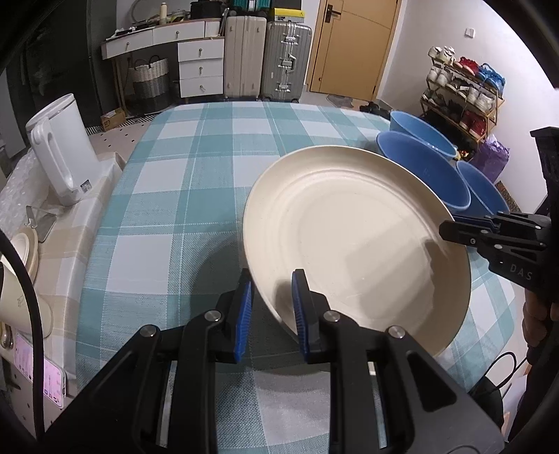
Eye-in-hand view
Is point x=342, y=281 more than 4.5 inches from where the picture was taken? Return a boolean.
true
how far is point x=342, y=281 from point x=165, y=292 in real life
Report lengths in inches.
7.3 inches
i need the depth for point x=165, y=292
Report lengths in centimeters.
Roughly 20.8 centimeters from the viewpoint.
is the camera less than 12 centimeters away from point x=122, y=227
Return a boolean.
false
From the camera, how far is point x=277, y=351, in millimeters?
Approximately 182 millimeters.
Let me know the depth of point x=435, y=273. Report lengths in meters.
Depth: 0.167 meters.
